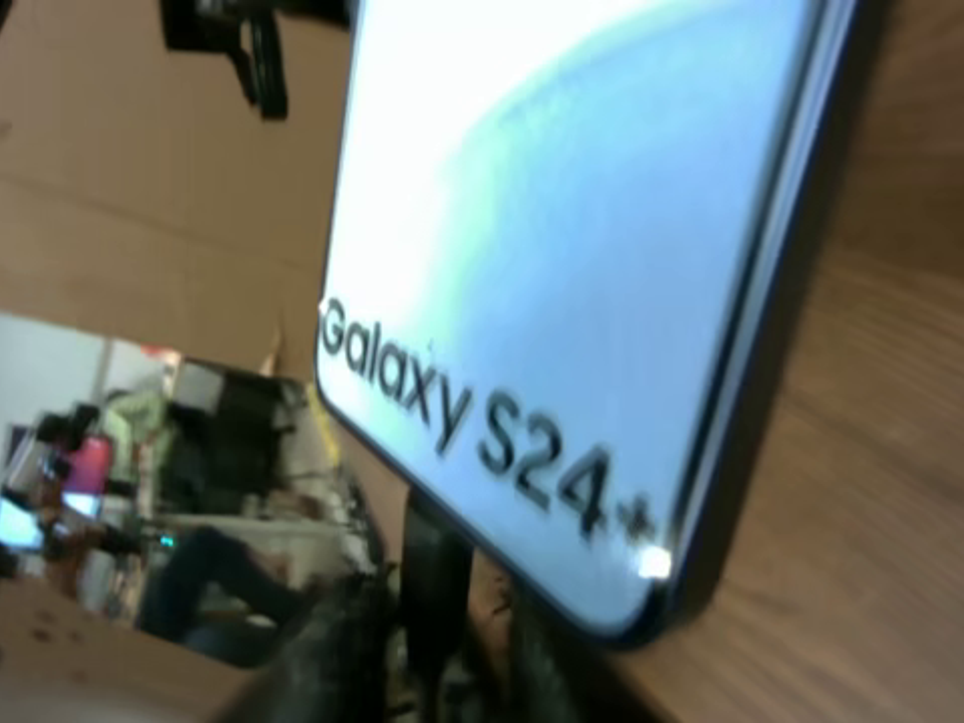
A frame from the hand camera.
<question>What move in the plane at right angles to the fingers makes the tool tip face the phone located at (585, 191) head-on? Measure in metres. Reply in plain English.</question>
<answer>Translate 0.012 meters right and 0.060 meters up.</answer>
